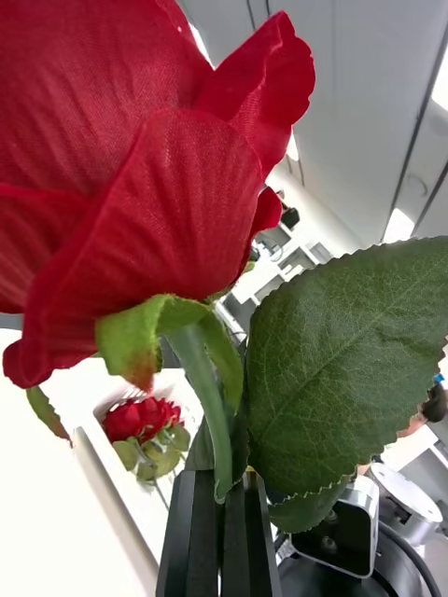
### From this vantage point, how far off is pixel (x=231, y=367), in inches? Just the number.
3.5

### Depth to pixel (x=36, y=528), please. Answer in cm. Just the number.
42.7

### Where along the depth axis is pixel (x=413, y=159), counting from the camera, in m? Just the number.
3.025

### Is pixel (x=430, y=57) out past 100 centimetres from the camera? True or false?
True.

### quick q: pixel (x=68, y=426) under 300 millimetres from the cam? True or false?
False.

